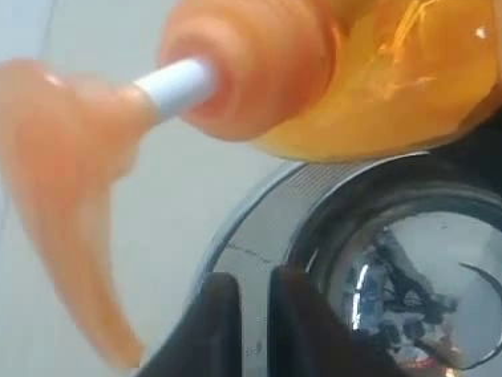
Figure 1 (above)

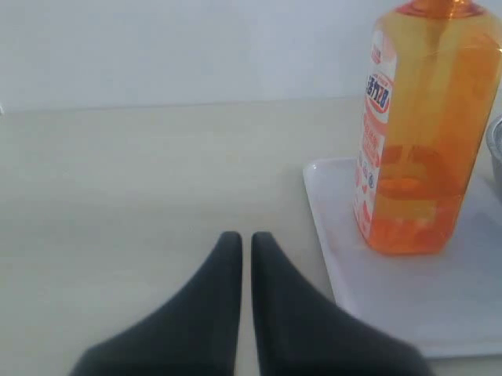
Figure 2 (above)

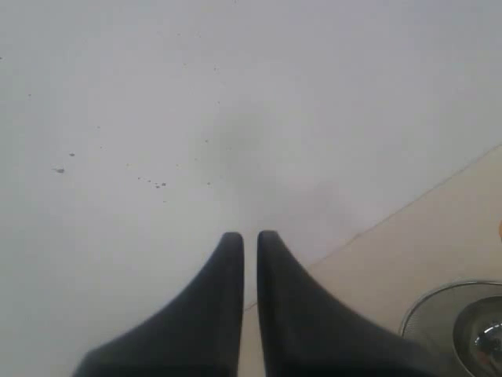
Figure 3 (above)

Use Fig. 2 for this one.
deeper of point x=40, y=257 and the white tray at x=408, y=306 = point x=40, y=257
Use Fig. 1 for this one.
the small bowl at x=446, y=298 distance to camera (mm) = 291
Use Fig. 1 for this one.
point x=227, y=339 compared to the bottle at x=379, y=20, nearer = point x=227, y=339
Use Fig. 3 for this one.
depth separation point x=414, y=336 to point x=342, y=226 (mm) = 217
